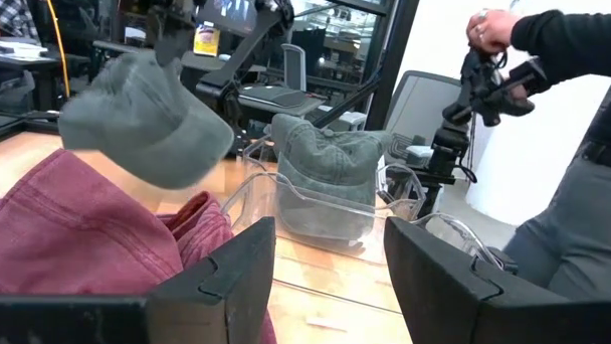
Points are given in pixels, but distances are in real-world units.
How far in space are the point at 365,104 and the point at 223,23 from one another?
0.773 metres

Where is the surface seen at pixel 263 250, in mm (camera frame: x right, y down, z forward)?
(-11, 20, 82)

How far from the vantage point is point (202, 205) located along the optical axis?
0.956ft

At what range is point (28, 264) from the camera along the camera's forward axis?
0.645 ft

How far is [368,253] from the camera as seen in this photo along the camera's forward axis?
1.496 feet

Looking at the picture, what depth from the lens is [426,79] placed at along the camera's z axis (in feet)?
6.545

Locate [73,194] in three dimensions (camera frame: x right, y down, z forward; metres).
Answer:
(-0.147, 0.014, 0.204)

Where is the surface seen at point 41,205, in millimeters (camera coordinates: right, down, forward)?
(-163, 21, 197)

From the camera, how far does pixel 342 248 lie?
0.445 metres

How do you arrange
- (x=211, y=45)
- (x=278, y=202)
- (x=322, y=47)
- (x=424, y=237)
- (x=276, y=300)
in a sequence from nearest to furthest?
1. (x=424, y=237)
2. (x=276, y=300)
3. (x=278, y=202)
4. (x=211, y=45)
5. (x=322, y=47)

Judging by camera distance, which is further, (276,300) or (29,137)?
(29,137)

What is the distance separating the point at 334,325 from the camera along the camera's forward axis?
1.054ft

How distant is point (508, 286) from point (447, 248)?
18 mm

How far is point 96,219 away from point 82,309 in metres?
0.209

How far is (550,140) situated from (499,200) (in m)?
0.703

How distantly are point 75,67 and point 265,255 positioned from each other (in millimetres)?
2474

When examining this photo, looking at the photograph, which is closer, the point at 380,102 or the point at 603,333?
the point at 603,333

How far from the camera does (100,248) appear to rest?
8.32 inches

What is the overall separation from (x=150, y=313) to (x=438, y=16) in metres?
3.647

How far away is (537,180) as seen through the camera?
3143mm

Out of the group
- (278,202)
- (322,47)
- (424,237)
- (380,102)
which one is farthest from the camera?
(322,47)

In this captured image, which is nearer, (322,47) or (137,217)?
(137,217)

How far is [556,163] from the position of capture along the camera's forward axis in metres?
3.084
